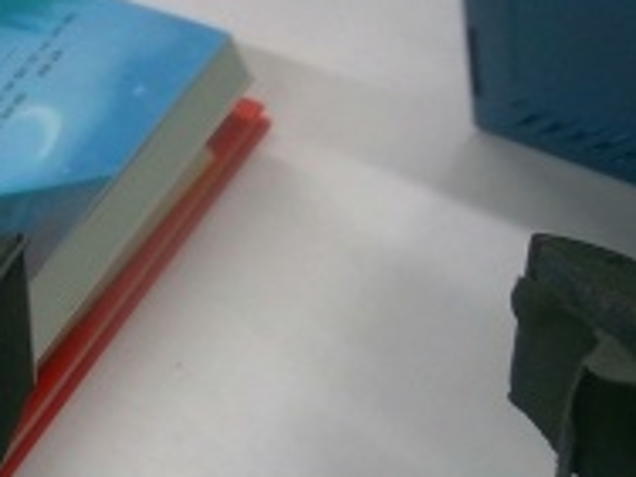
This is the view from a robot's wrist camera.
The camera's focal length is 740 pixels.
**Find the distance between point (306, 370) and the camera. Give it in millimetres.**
Roughly 193 millimetres from the viewpoint.

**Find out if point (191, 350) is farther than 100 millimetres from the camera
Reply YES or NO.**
YES

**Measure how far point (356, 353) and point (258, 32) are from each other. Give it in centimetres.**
Approximately 12.4 centimetres.

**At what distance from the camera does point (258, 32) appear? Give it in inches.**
Maybe 10.1 inches.

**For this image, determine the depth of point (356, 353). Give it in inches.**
Estimated at 7.6 inches.

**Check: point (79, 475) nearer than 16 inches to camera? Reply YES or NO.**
YES

